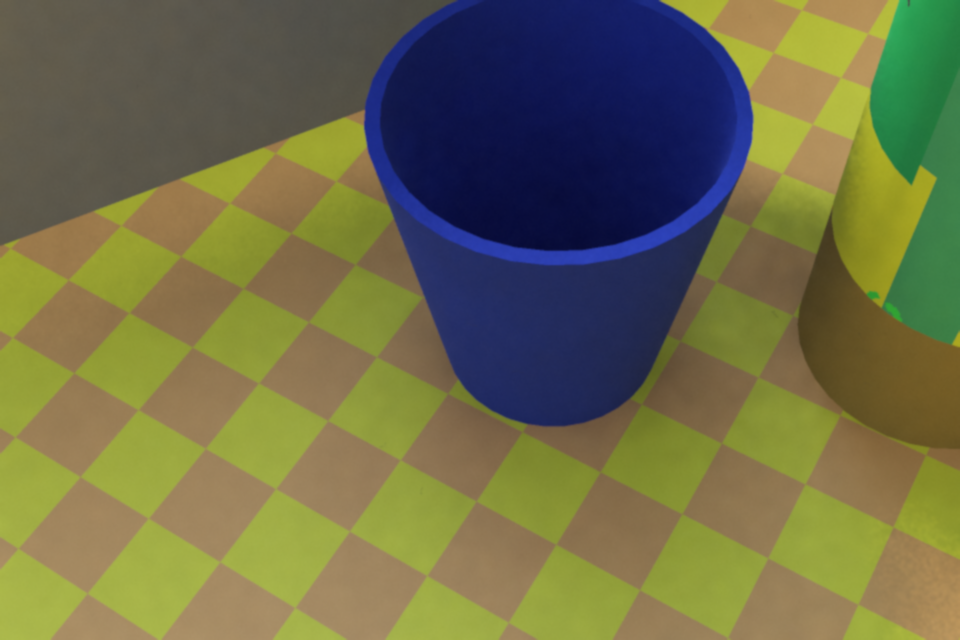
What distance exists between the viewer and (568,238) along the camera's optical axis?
29.6cm

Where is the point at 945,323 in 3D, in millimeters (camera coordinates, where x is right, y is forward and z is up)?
(90, 233, -1)

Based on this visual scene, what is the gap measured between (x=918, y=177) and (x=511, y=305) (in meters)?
0.076

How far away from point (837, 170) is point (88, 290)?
7.70 inches

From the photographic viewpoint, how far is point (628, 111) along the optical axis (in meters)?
0.261

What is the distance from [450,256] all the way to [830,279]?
0.301 ft

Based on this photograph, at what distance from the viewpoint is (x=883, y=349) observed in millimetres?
251

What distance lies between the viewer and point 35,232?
1.028ft

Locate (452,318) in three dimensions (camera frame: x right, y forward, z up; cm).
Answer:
(-0.6, 24.4, 0.0)

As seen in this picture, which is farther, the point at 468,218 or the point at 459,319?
the point at 468,218

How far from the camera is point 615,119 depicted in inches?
10.43

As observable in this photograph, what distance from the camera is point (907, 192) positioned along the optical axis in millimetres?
218

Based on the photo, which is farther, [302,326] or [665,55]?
[302,326]

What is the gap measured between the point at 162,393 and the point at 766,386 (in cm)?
14.2

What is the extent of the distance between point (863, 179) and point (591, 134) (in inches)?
2.51

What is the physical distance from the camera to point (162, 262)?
0.306 m

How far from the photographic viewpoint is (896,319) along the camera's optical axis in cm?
24.2

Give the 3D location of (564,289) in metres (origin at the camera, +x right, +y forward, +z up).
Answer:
(0.015, 0.214, 0.005)

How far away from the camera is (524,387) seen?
0.257m

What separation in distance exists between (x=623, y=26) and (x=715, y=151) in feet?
0.111

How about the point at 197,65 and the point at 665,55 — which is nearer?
the point at 665,55
